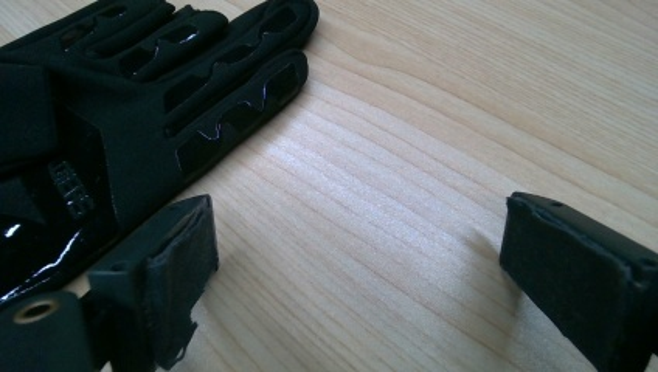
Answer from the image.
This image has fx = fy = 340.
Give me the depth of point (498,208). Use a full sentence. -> The z-distance from the camera to point (498,208) is 112 millimetres.
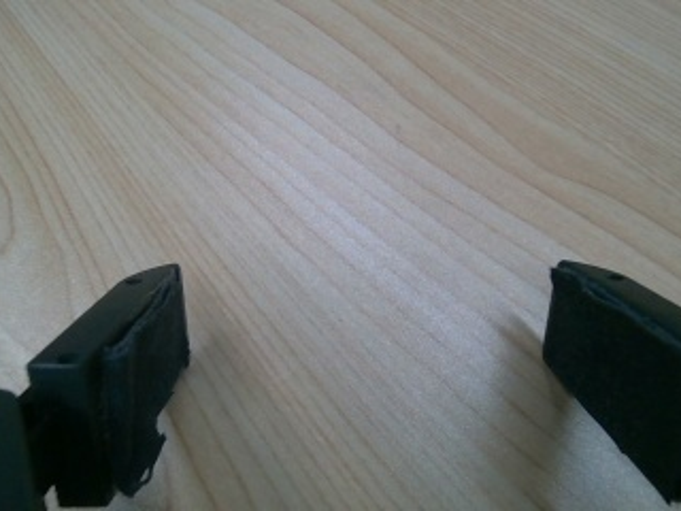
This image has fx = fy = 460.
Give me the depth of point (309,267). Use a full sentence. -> The z-distance from the camera to point (309,267) is 113 millimetres.
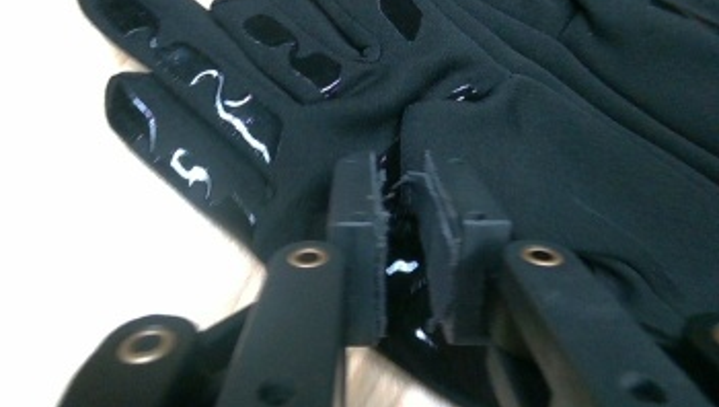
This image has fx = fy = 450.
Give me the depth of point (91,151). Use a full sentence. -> The z-distance from the camera to point (91,151) is 124 millimetres.
